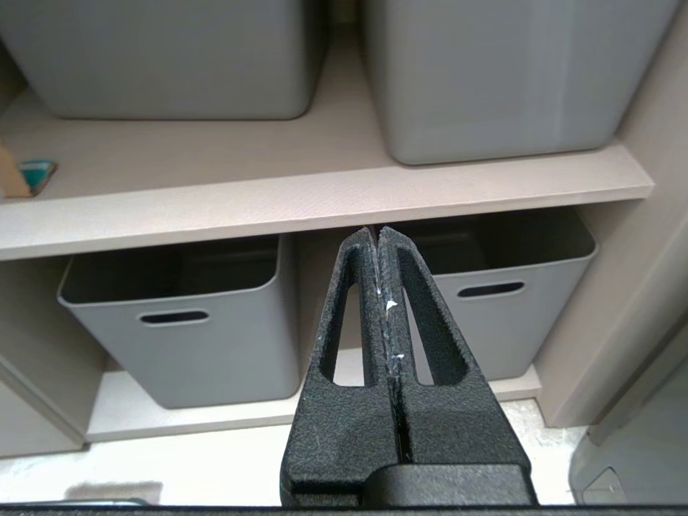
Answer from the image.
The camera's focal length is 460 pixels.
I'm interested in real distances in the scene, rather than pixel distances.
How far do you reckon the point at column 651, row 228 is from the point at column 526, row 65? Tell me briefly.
That's roughly 215 mm.

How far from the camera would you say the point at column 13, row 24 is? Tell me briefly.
Estimated at 450 mm.

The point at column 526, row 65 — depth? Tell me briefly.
The depth is 378 mm.

